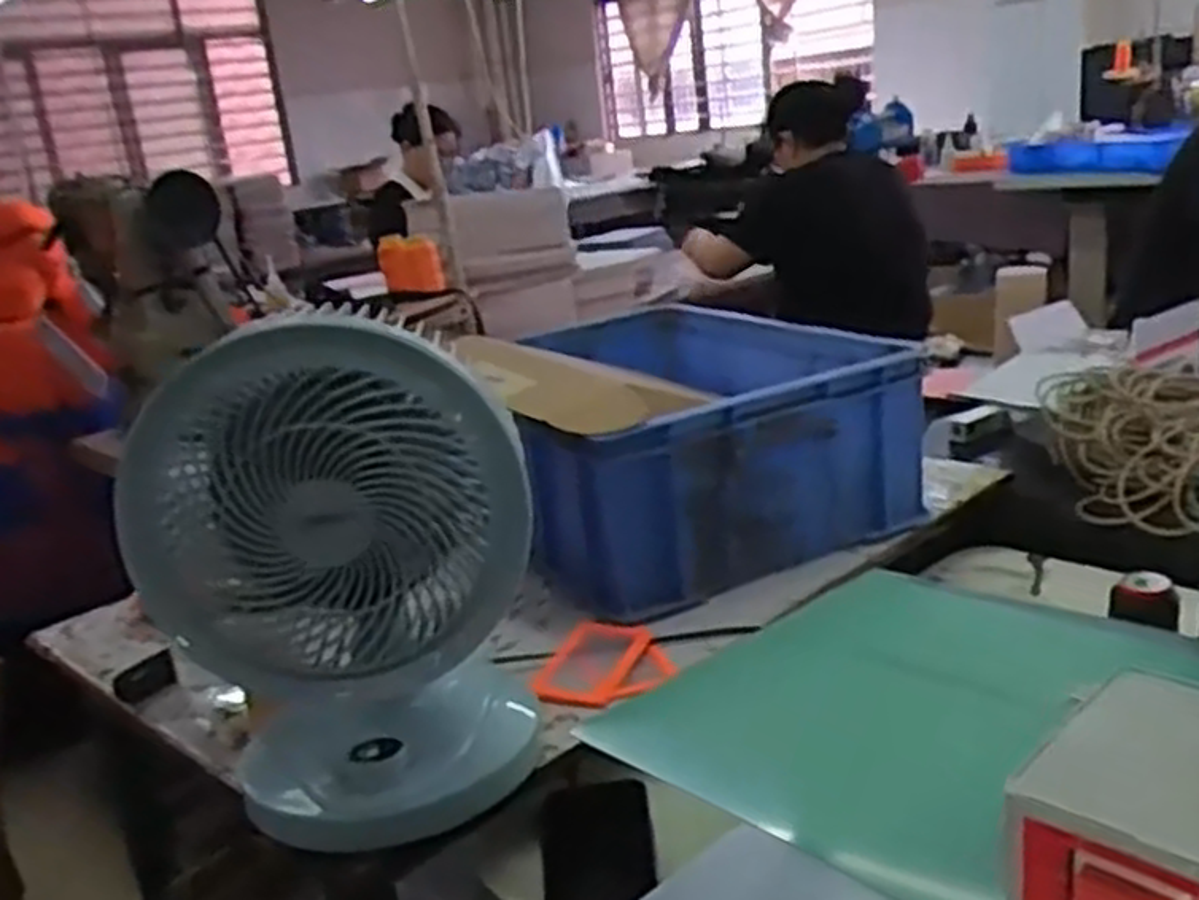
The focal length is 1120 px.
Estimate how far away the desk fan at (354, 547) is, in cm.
69.0
